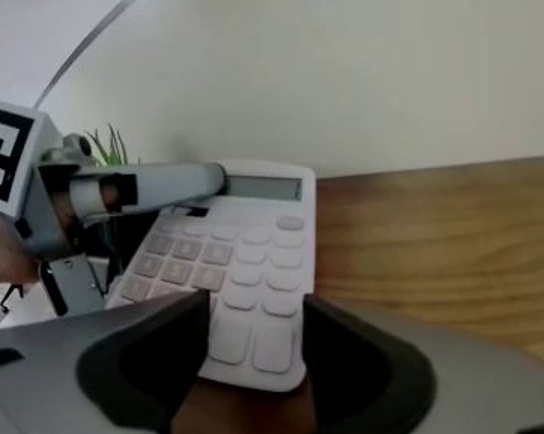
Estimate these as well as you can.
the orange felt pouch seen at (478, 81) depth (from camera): not in this picture
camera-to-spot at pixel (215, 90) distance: 8.2 in
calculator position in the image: (242, 248)
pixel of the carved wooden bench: not visible
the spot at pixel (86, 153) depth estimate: 5.8 in
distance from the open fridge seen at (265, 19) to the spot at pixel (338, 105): open fridge not found
